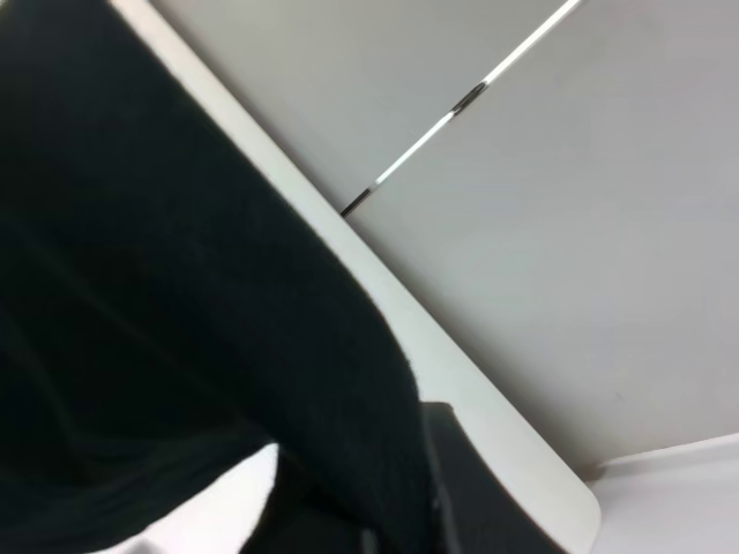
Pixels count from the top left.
[request] Estimate the camera's range to the spot at [393, 180]. [cm] Number only.
[reply] 70.9
[request] When you look at this picture and think about how far things are from the camera, which would you say is nearer, the spot at [535, 43] or the spot at [422, 203]?
[reply] spot at [535, 43]
[request] Is the camera closer to the spot at [458, 261] than to the spot at [707, 215]?
[reply] No
[request] Q: distance between the spot at [408, 344] and the spot at [499, 309], in cm? Number only.
[reply] 10.4
[request] I want to know how far the spot at [499, 309] is from the camera. [cm] Number only.
[reply] 74.3
[request] how far away is the spot at [408, 344] from the camera in this shot
[cm] Number only.
[reply] 72.9
[request] Estimate the distance that separates the spot at [535, 43] and the spot at [707, 215]. [cm] Number only.
[reply] 18.9
